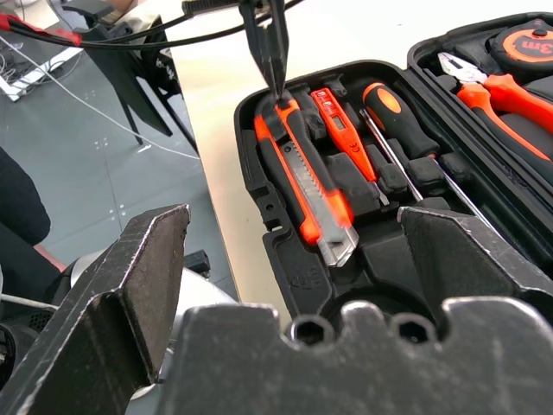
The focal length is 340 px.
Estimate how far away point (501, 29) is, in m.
0.288
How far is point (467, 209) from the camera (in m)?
0.199
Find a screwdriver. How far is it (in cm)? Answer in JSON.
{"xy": [342, 131], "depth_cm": 24.7}
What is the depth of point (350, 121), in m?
0.254
